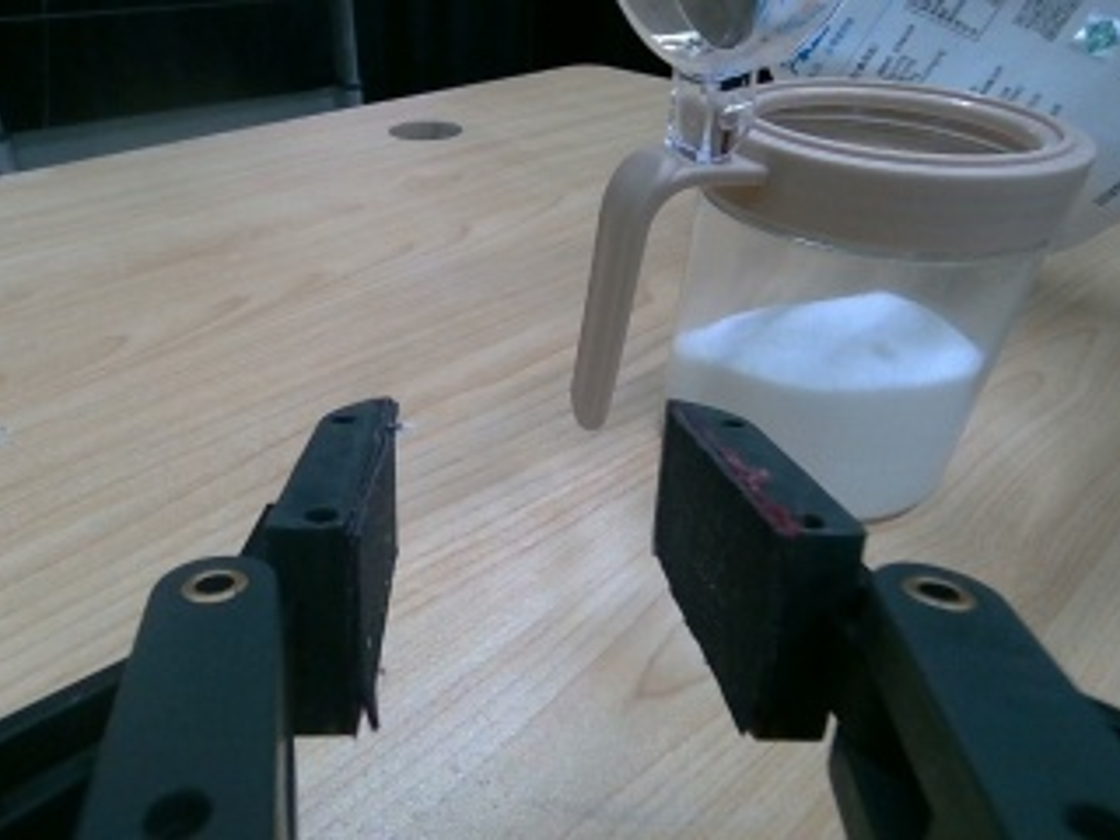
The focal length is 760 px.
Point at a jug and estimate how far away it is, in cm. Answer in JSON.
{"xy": [890, 190], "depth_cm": 14.7}
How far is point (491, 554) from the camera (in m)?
0.191
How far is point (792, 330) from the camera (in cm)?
17.4
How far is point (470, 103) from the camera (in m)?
0.564
